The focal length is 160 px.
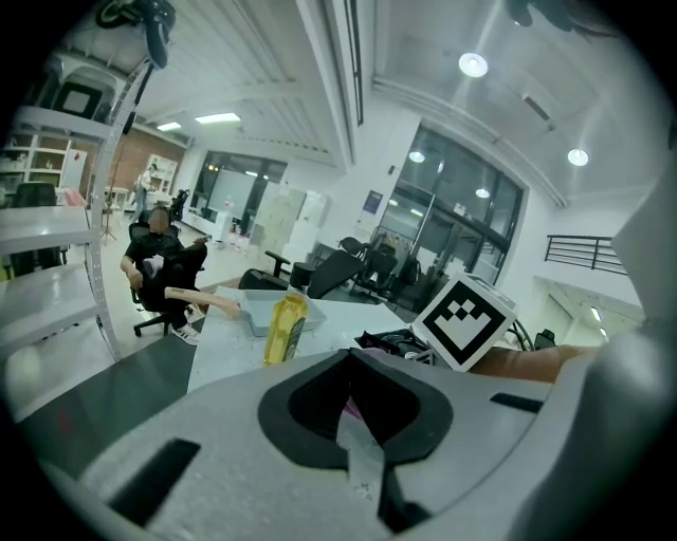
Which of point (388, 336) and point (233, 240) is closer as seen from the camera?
point (388, 336)

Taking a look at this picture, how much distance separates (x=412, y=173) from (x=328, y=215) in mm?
2139

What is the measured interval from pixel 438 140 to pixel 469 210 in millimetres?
1937

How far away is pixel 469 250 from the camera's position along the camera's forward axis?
10.985ft

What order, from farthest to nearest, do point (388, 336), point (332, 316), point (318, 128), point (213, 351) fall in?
point (318, 128), point (332, 316), point (388, 336), point (213, 351)

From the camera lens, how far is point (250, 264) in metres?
2.946

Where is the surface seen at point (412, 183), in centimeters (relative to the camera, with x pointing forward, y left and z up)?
(320.4, -148.9, 197.8)

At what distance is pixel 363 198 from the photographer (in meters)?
3.148

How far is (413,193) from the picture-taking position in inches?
126.75

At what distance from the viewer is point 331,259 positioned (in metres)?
1.444

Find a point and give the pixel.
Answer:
[349,360]

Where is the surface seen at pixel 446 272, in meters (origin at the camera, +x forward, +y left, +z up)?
(3.464, -2.409, -0.029)

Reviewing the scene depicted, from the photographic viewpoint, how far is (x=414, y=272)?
3176 millimetres

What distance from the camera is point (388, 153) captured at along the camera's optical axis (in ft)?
9.728

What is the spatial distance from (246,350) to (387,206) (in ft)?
11.505

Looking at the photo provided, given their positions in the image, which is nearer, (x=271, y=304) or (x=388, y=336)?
(x=388, y=336)

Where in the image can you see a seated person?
(160, 259)

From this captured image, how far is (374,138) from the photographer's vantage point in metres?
2.921

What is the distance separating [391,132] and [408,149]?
1.820 feet
